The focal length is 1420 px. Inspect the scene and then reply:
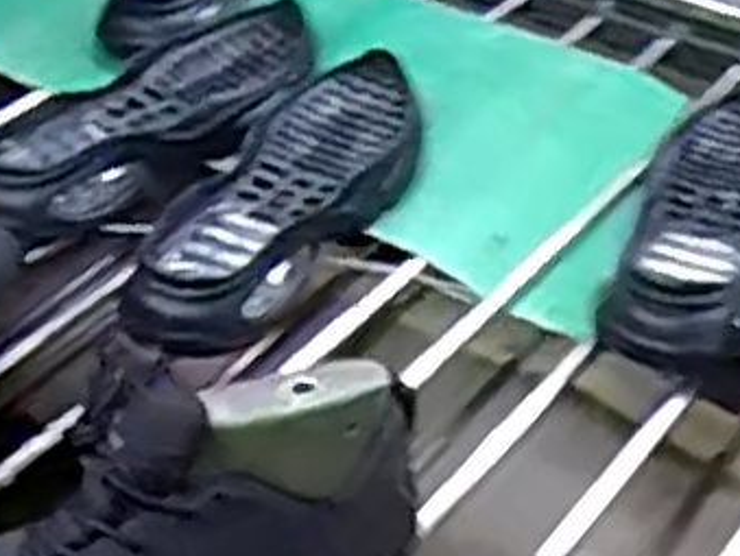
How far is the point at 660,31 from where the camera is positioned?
1225 millimetres

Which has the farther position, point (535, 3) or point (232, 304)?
point (535, 3)

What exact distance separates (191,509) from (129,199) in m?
0.432

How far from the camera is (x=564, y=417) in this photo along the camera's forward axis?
118.3 centimetres

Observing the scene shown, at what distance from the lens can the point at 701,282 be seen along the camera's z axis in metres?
0.847

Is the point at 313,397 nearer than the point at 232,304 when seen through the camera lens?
Yes

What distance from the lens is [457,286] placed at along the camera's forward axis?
3.150ft

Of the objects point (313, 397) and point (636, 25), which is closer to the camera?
point (313, 397)

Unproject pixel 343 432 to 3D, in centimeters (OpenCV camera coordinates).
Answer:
(-1.2, 7.5, 70.2)

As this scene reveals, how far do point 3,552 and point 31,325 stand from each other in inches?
11.75

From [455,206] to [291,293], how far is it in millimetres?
165

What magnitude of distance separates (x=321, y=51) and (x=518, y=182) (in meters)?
0.205

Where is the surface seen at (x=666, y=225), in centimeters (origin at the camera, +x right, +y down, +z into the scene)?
(20.0, -3.5, 94.1)

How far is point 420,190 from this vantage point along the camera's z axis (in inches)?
40.80

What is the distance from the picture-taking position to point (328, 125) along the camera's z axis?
1.067m

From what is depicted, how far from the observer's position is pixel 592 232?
3.321ft

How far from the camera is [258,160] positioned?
1020 mm

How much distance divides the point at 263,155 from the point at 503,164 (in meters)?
0.191

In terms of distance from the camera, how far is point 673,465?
123.2 centimetres

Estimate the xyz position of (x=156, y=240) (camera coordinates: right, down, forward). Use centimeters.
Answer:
(-14.0, -2.5, 95.6)

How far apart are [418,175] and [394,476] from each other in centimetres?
36.5

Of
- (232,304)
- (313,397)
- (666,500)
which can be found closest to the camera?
(313,397)

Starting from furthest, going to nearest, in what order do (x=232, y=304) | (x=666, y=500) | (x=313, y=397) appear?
1. (x=666, y=500)
2. (x=232, y=304)
3. (x=313, y=397)
